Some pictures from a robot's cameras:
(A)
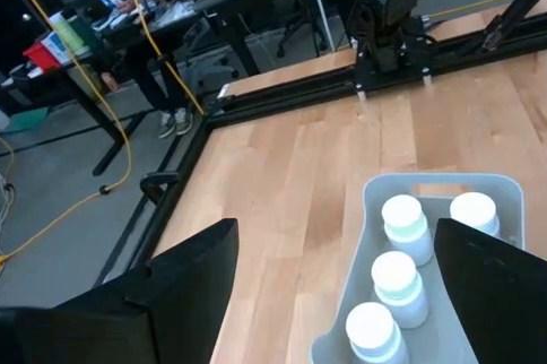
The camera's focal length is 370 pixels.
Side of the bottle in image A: right.
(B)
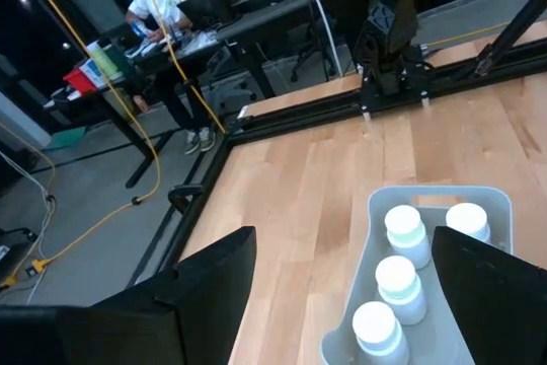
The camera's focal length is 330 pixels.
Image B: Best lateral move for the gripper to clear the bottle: left.
